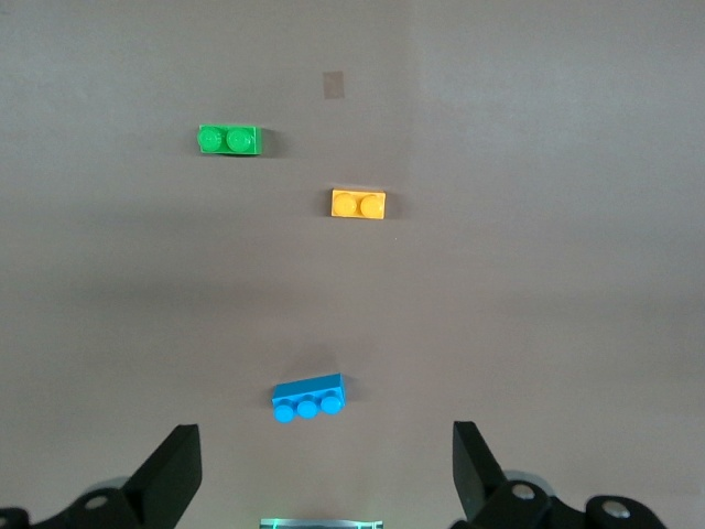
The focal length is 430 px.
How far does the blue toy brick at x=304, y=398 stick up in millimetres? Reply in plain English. It's 50 mm tall.
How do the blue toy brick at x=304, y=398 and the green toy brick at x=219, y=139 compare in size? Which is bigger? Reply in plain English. The blue toy brick, at its longest.
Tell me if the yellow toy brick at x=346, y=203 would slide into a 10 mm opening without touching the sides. no
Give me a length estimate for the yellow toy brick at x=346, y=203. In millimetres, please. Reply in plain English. About 60 mm, I think.
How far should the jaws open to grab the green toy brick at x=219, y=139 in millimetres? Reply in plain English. Looks like 31 mm.
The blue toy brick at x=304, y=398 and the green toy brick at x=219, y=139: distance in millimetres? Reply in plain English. About 339 mm.
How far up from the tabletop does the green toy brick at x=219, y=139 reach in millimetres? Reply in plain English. Its top is 52 mm up.
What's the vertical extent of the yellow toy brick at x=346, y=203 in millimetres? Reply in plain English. It's 40 mm tall.
